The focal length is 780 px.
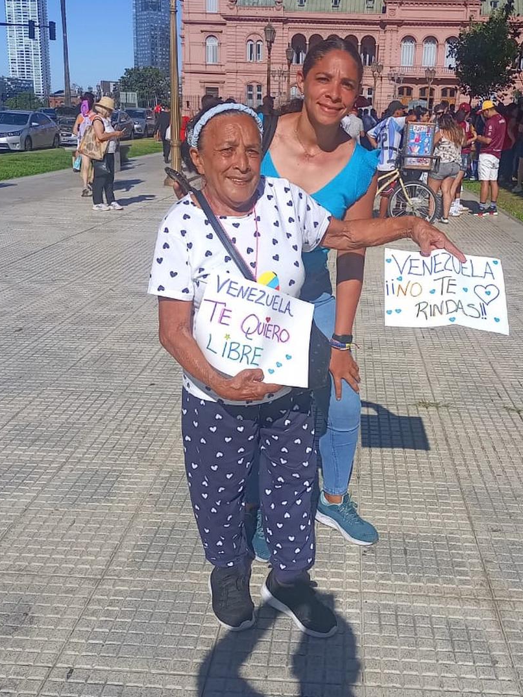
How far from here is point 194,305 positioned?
2.41m

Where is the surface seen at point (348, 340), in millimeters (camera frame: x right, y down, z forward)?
(333, -30, 2964)

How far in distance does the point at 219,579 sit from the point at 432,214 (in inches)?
369

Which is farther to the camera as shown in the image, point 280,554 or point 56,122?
point 56,122

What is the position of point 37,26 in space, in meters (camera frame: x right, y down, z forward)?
(-11.51, -16.58, 40.34)

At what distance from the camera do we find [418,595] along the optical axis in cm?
293

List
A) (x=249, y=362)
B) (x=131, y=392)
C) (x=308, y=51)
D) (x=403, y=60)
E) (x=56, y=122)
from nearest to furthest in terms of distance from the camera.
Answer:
(x=249, y=362) < (x=308, y=51) < (x=131, y=392) < (x=56, y=122) < (x=403, y=60)

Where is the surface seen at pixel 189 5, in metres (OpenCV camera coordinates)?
(-6.63, -31.46, 70.88)

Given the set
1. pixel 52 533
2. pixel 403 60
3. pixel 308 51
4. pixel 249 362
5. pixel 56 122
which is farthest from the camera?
pixel 403 60

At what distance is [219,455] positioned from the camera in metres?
2.49

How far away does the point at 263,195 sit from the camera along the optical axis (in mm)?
2411

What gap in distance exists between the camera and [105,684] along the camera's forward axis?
249cm

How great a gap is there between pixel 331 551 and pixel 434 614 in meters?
0.56

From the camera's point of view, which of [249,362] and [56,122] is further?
[56,122]

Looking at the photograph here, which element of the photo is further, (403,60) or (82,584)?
(403,60)

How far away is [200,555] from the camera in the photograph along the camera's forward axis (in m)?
3.19

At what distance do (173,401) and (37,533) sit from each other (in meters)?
1.62

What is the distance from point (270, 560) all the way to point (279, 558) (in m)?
0.17

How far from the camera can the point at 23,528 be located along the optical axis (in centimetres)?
338

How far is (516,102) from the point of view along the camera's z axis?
19.5 meters

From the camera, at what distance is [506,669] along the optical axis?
2545 mm

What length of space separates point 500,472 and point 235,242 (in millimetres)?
2247

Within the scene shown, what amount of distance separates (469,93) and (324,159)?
4616cm
